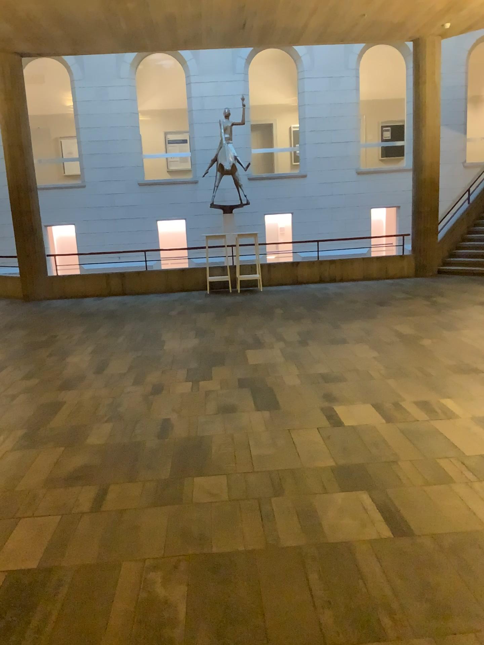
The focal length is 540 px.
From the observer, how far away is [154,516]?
2.80m

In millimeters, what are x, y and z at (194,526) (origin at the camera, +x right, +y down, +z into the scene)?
(-236, 1065, 2697)

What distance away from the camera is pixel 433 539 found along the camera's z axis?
8.20 ft

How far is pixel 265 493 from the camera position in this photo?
298cm

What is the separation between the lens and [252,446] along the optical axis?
362 cm

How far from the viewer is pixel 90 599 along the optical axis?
221 centimetres

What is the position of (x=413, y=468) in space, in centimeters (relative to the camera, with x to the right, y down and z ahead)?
(102, 91, 316)

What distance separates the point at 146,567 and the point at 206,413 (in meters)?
1.89

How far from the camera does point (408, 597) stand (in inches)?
84.2

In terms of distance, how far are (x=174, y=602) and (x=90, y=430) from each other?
6.60 ft

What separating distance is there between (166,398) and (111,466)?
1.28 m

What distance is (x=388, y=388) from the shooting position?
15.1 feet

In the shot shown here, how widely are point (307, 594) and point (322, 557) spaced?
26 centimetres

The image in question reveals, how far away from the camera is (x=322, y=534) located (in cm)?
258

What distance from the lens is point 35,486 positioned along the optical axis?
3.18 m

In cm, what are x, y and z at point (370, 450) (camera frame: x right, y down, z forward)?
(83, 87, 343)
